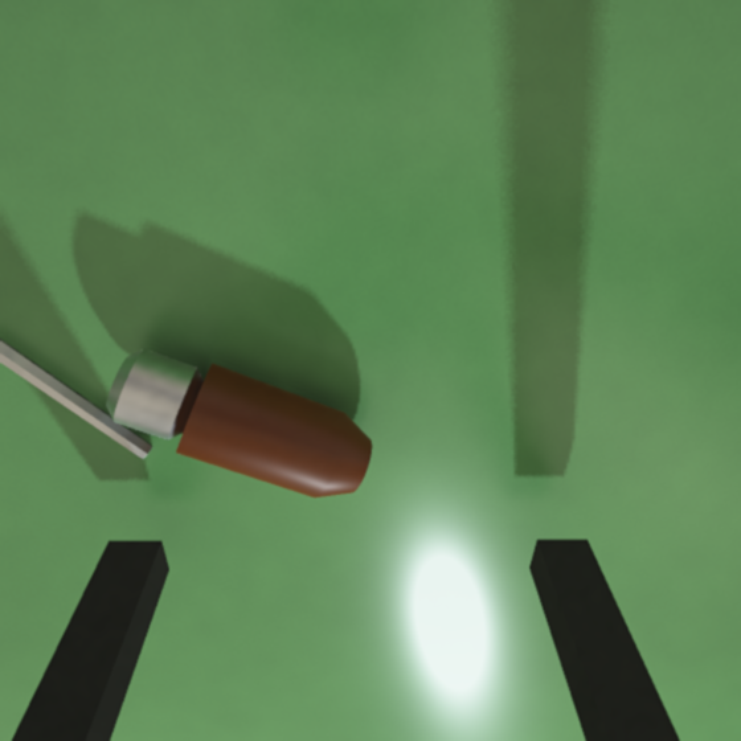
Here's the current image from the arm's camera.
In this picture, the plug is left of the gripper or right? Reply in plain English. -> left
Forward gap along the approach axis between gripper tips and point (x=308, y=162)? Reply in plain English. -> 12 mm ahead.
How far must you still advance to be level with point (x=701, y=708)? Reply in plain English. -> 10 mm or so.
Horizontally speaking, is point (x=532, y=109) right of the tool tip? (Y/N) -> Y
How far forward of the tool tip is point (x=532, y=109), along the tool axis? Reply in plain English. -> About 12 mm.
